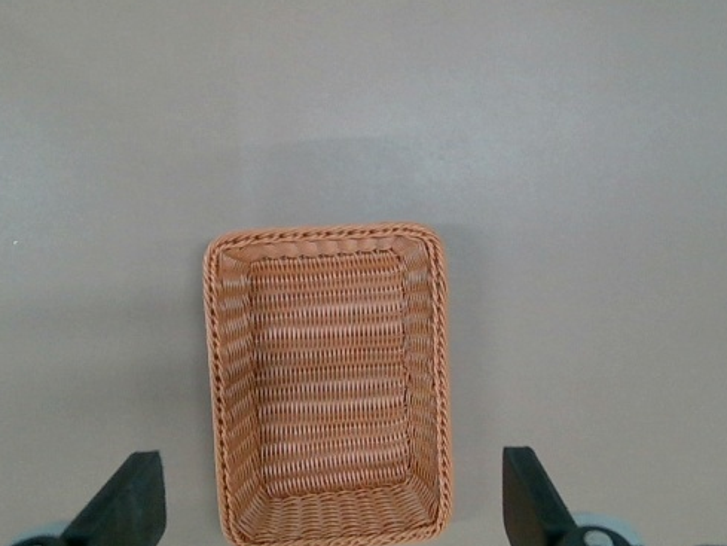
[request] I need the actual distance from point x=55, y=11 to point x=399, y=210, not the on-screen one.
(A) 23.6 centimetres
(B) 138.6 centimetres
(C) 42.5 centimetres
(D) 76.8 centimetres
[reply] (C) 42.5 centimetres
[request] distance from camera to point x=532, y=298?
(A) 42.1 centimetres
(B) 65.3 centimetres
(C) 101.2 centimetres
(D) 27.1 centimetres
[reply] (B) 65.3 centimetres
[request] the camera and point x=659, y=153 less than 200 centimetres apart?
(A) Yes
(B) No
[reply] (A) Yes
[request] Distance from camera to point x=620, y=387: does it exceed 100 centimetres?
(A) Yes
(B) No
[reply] (B) No
